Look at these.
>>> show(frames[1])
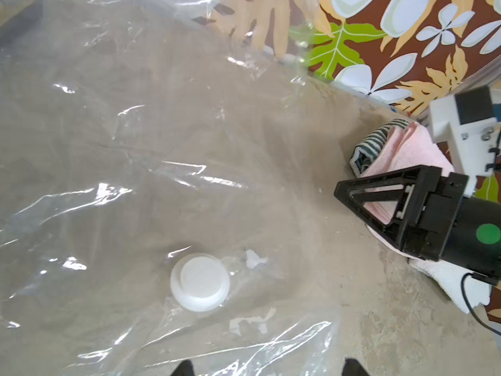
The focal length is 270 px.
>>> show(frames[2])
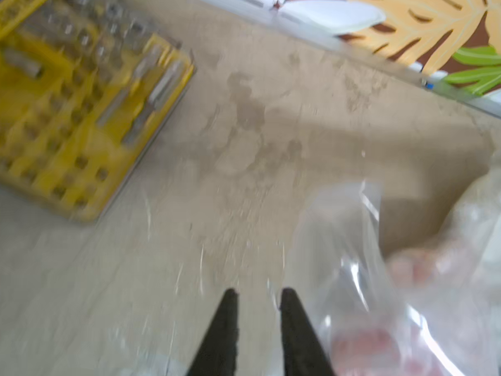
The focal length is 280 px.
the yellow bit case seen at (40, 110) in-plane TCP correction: 10.7 centimeters to the left, 4.3 centimeters up.
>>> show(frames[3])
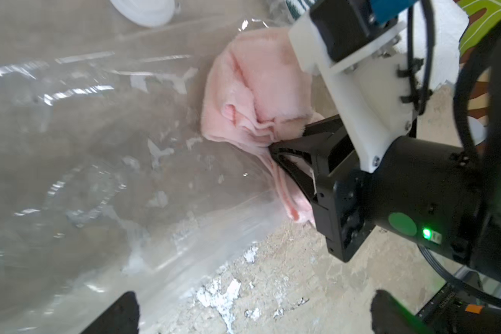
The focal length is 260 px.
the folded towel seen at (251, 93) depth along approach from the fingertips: 14.6 centimeters.
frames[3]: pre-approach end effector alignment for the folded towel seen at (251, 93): 0.6 centimeters to the left, 4.0 centimeters up.
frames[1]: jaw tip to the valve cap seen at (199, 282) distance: 16.2 centimeters.
